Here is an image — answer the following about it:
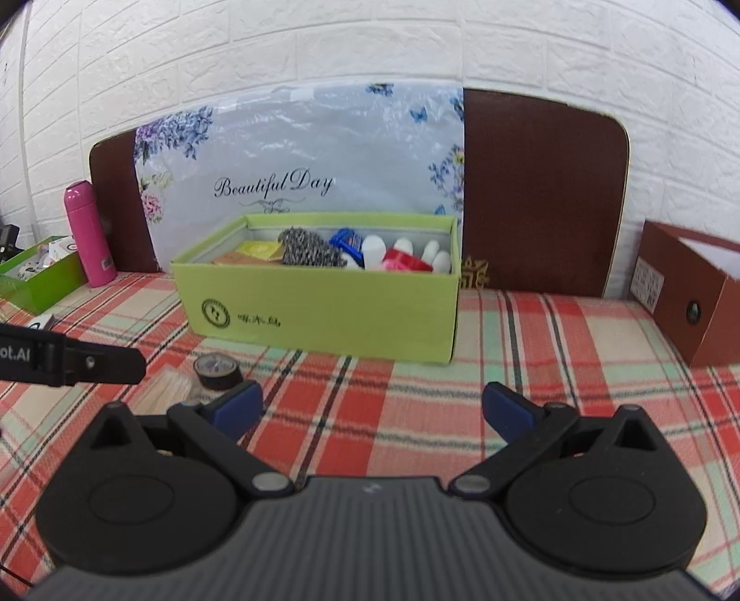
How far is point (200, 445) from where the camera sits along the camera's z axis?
66 millimetres

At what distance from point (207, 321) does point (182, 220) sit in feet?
0.74

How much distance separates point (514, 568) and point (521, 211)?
1.303 ft

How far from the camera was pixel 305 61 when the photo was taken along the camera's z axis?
0.35 m

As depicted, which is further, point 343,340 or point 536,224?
point 536,224

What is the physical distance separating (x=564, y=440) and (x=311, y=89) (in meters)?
0.41

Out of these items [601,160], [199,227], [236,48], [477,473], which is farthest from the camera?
[199,227]

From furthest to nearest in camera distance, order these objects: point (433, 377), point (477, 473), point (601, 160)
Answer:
point (601, 160) → point (433, 377) → point (477, 473)

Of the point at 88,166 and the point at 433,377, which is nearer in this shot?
the point at 433,377

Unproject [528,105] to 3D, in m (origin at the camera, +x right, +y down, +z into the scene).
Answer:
(0.176, -0.216, 0.312)

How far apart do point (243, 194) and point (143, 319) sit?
0.705 ft

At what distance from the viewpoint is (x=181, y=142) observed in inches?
15.73

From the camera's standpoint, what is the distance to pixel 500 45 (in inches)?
11.78

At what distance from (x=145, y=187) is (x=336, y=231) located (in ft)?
1.07

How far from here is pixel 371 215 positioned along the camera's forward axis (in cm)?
40.2

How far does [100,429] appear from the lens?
0.06m

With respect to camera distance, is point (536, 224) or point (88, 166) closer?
point (536, 224)

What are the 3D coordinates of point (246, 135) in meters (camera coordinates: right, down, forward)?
(-0.158, -0.209, 0.384)

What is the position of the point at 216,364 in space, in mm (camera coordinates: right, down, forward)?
(-136, 58, 279)

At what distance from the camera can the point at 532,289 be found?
41.3 cm

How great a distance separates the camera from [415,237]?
401 mm

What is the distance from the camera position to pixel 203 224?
457mm

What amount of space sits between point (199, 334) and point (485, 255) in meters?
0.35
